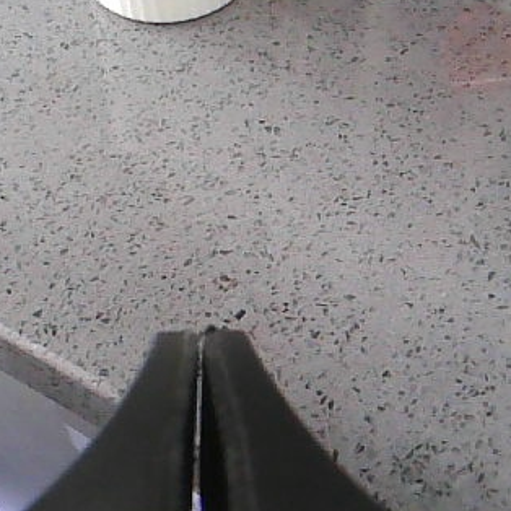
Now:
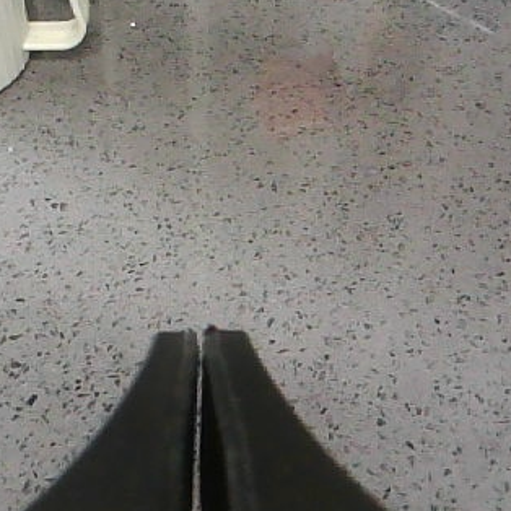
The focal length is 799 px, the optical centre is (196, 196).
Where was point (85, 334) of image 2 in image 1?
[294, 259]
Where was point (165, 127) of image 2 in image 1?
[386, 61]
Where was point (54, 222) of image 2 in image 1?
[267, 145]
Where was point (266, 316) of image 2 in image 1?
[486, 269]
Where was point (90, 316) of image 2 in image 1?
[300, 243]
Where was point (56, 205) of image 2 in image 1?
[269, 129]
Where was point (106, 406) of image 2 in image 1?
[313, 333]
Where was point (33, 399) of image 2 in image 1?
[241, 314]
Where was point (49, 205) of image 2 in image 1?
[263, 128]
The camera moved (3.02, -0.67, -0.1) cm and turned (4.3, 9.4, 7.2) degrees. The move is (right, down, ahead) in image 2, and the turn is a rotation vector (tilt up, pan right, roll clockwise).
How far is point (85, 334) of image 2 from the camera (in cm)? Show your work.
In image 1: (294, 259)
Lens distortion: small
Without the rotation = (294, 259) rotated by (-4.3, -9.4, -7.2) degrees = (174, 314)
Disparity in x = 174 - 85 = 89 px
Pixels from centre = 174 - 196 = -22 px
Depth = (focal length · move right - pixels from centre · move ahead) / disparity = (799 · 3.02 - (-22) · (-0.1)) / 89 = (2412.98 - 2.2) / 89 = 2410.78 / 89 = 27.1 cm
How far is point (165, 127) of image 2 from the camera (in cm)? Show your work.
In image 1: (386, 61)
Lens distortion: small
Without the rotation = (386, 61) rotated by (-4.3, -9.4, -7.2) degrees = (237, 111)
Disparity in x = 237 - 165 = 72 px
Pixels from centre = 237 - 196 = 41 px
Depth = (focal length · move right - pixels from centre · move ahead) / disparity = (799 · 3.02 - 41 · (-0.1)) / 72 = (2412.98 - (-4.1)) / 72 = 2417.08 / 72 = 33.6 cm
